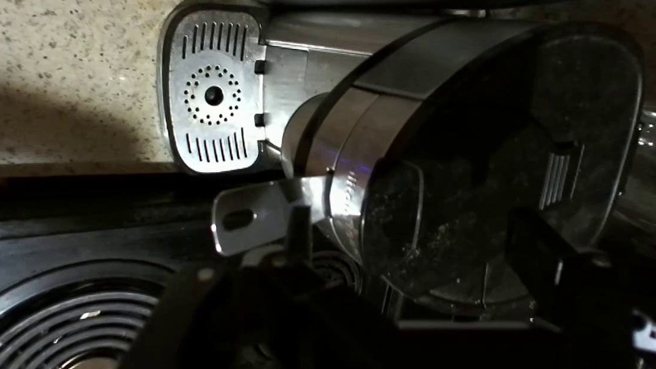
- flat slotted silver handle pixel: (x=254, y=216)
